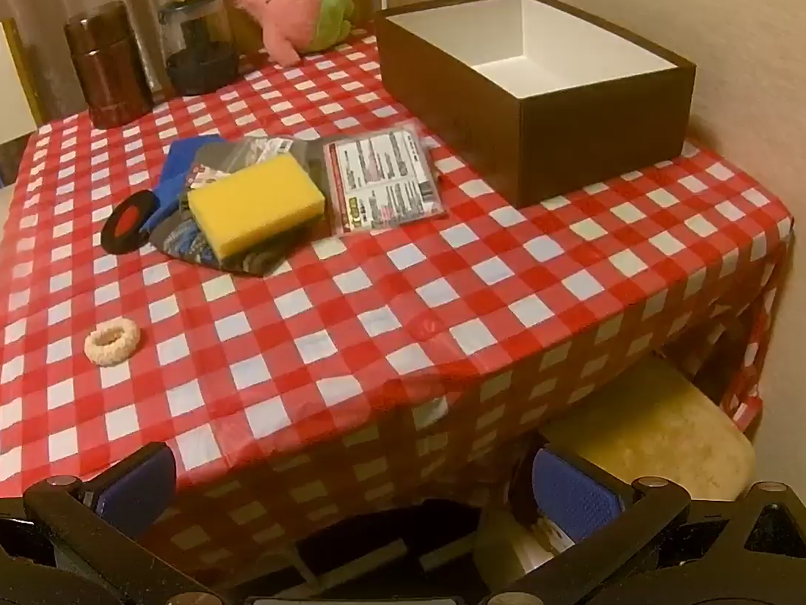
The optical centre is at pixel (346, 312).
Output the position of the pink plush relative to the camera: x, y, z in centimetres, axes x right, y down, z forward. -7.9, -50.0, 77.5
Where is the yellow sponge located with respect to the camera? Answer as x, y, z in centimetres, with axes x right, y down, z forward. -7.4, -10.8, 48.4
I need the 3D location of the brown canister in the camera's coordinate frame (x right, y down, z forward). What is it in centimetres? -38.5, -42.2, 68.9
